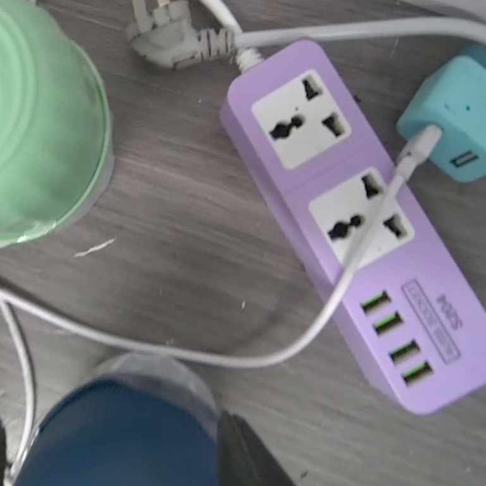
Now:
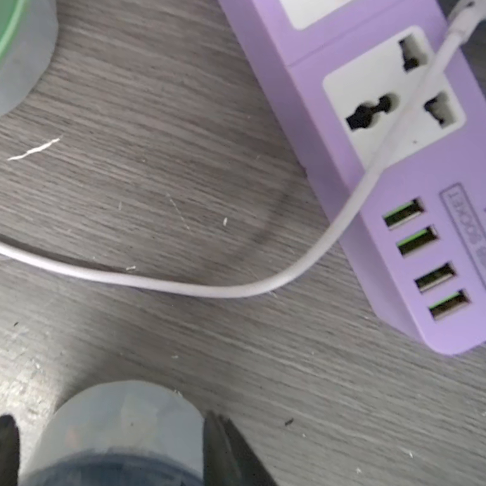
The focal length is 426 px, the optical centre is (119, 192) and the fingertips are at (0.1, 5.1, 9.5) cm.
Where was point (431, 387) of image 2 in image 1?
[420, 445]
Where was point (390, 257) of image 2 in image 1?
[368, 336]
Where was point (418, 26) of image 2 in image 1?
[374, 167]
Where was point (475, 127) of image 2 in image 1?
[423, 239]
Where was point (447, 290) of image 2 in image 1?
[415, 362]
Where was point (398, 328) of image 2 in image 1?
[385, 393]
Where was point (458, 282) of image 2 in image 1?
[422, 355]
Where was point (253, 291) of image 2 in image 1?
[267, 361]
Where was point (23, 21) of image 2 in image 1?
[101, 173]
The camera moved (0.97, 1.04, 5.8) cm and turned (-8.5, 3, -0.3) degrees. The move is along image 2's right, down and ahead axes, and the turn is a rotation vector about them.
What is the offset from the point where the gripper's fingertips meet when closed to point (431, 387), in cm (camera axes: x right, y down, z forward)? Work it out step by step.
Match in image 1: (420, 445)
Lens distortion: small
With the camera's turn undone = (420, 445) rotated by (8.5, -3, 0.3) degrees = (367, 361)
Parallax in x = 367 − 431 = -64 px
Pixels from centre = 367 − 119 = 248 px
Depth = (focal length × move right − pixels from centre × move ahead) / parallax = (426 × 0.97 − 248 × 5.8) / (-64) = (413.22 − 1438.4) / (-64) = -1025.18 / (-64) = 16.0 cm
Right of the camera ≈ 11.7 cm
Down from the camera ≈ 6.9 cm
From the fingertips = (right, down, depth) − fingertips = (11.7, 6.9, 16.0) − (0.1, 5.1, 9.5) = (11.6, 1.8, 6.5) cm
Would the fingertips close on that exact spot? no
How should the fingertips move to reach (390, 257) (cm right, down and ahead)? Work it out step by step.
Match in image 1: (368, 336)
Lens distortion: small
With the camera's turn undone = (368, 336) rotated by (8.5, -3, 0.3) degrees = (330, 267)
Parallax in x = 330 − 390 = -60 px
Pixels from centre = 330 − 119 = 211 px
Depth = (focal length × move right − pixels from centre × move ahead) / parallax = (426 × 0.97 − 211 × 5.8) / (-60) = (413.22 − 1223.8) / (-60) = -810.58 / (-60) = 13.5 cm
Right of the camera = (x − centre x) × depth / focal length = (390 − 119) × 13.5 / 426 = 8.6 cm
Down from the camera = (y − centre y) × depth / focal length = (257 − 192) × 13.5 / 426 = 2.1 cm
From the fingertips = (right, down, depth) − fingertips = (8.6, 2.1, 13.5) − (0.1, 5.1, 9.5) = (8.5, -3.0, 4.0) cm
Would the fingertips close on that exact spot? no
